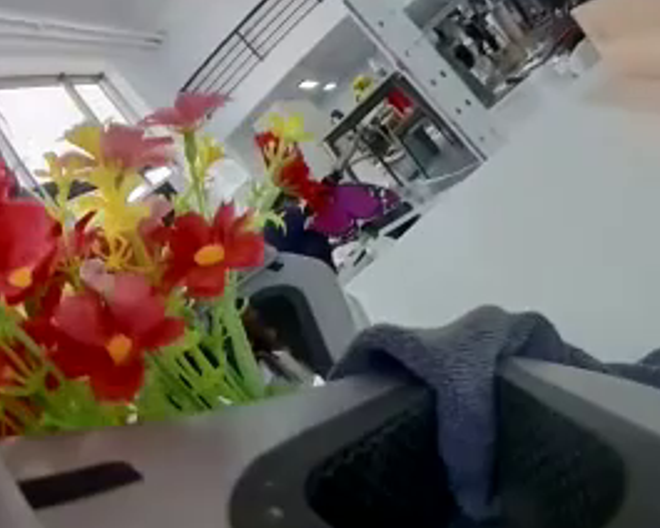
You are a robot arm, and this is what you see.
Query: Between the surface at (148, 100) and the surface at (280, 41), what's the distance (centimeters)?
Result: Straight line: 240.1 cm.
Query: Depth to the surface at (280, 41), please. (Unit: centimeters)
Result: Its depth is about 600.0 cm.
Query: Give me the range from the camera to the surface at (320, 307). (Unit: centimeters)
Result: Somewhere near 21.6 cm.
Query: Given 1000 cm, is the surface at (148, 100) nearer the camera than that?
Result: Yes
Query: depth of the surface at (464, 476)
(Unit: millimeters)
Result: Roughly 100 mm.
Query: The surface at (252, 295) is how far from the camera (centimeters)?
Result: Roughly 22.0 cm from the viewpoint.
